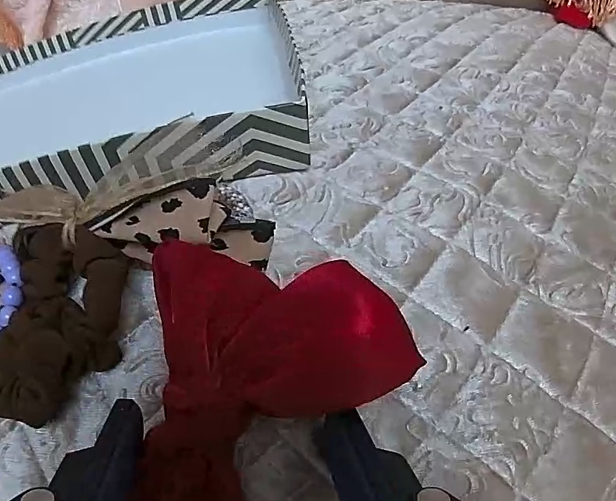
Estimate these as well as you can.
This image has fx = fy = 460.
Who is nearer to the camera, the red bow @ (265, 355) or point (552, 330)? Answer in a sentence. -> The red bow @ (265, 355) is closer to the camera.
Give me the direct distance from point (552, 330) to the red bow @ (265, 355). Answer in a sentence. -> I get 10 cm.
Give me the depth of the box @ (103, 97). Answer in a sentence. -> It's roughly 30 cm from the lens.
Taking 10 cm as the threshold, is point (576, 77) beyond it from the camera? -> yes
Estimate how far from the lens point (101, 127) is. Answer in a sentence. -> Its depth is about 27 cm.
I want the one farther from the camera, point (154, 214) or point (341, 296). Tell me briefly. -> Point (154, 214).
